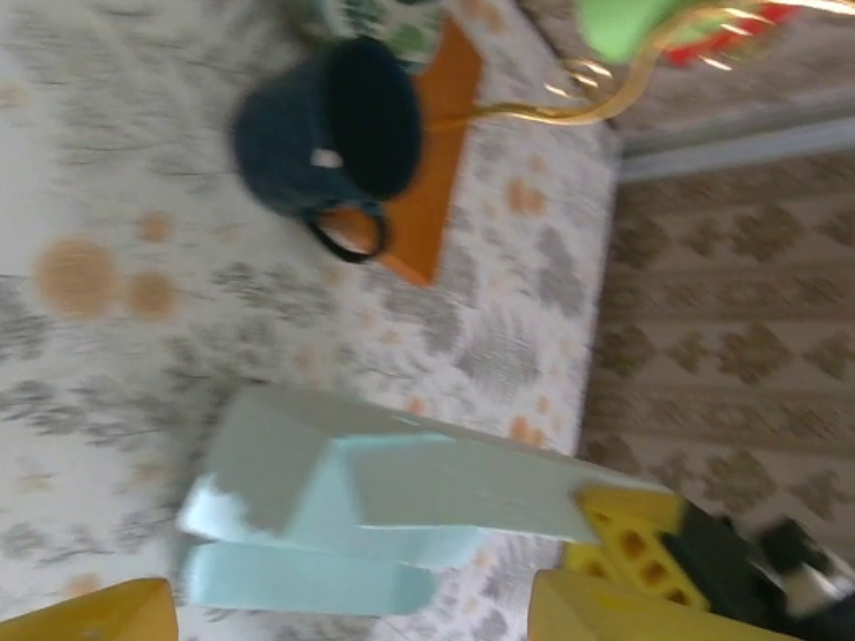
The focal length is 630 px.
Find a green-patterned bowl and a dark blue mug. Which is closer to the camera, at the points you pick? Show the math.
Green-patterned bowl: at (398, 15), depth ≈ 44.0 cm
Dark blue mug: at (315, 150), depth ≈ 33.0 cm
Compare the depths: 33.0 < 44.0
Closer: dark blue mug
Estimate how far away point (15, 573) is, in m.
0.308
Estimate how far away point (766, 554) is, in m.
0.278
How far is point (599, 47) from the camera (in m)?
0.374
